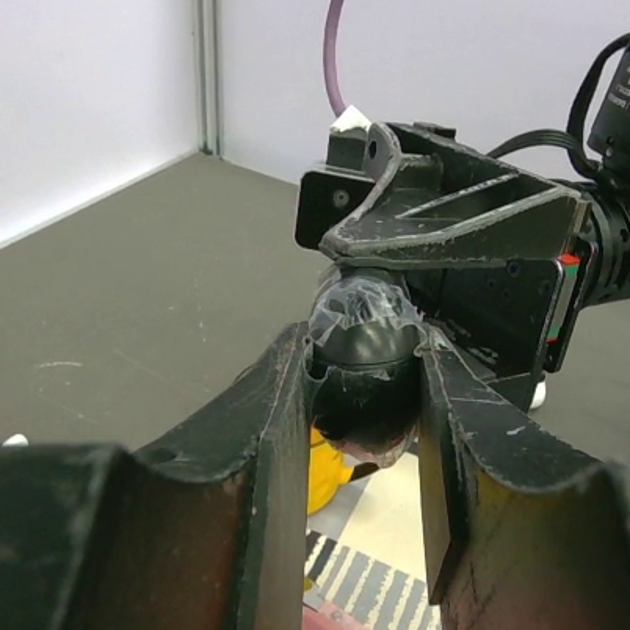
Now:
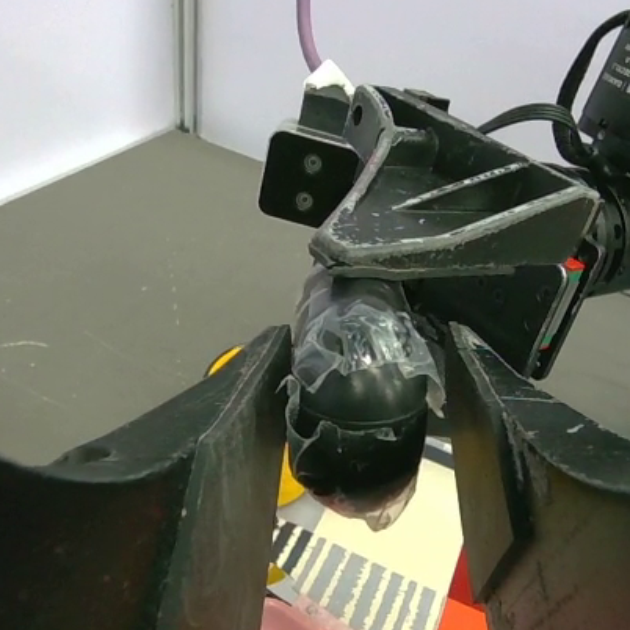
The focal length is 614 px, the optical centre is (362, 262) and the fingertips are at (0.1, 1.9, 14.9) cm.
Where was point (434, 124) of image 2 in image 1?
[438, 150]
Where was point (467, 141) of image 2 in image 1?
[467, 161]
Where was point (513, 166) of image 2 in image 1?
[504, 177]
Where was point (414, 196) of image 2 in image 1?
[415, 207]
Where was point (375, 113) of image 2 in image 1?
[385, 145]
